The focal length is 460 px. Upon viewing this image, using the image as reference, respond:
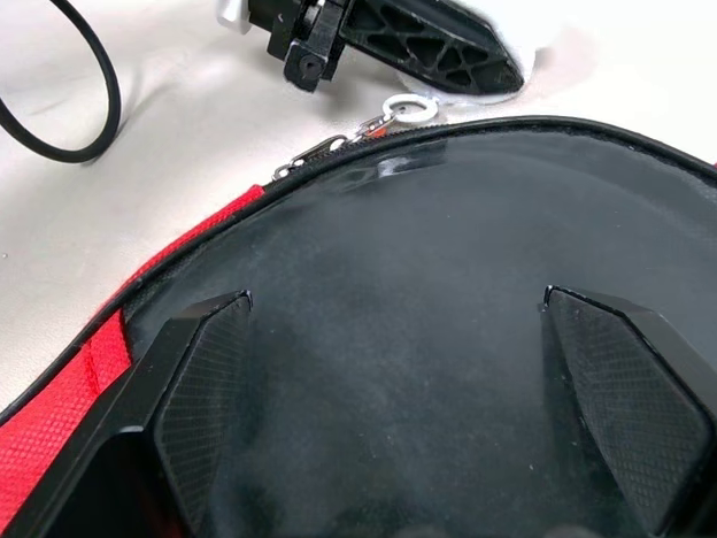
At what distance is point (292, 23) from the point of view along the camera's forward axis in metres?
0.150

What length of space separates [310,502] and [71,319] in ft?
0.309

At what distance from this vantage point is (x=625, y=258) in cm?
12.1

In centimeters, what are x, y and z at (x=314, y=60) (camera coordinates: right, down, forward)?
(-1.5, -7.1, 15.2)

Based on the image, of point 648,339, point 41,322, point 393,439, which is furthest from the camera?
point 41,322

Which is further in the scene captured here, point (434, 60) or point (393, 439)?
point (434, 60)

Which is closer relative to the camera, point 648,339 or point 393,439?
point 648,339

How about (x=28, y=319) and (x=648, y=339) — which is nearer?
(x=648, y=339)

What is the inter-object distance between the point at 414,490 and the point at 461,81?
0.436ft

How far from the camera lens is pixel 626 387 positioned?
74mm

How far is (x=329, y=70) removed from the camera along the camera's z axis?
160 millimetres

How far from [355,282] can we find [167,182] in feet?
0.313

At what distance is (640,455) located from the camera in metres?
0.070

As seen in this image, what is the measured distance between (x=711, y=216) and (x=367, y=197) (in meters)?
0.096

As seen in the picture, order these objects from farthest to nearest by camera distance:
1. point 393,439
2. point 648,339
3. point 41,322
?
1. point 41,322
2. point 393,439
3. point 648,339

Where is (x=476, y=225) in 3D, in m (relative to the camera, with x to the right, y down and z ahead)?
(0.032, -0.012, 0.124)

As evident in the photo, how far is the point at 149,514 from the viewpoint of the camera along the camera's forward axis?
0.203 feet

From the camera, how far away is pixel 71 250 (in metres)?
0.150

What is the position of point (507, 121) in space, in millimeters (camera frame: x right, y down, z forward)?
(47, -46, 141)

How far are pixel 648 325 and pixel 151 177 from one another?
165 mm

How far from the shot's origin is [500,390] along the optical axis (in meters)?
0.100

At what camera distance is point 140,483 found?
61mm

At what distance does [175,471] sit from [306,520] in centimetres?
3.4
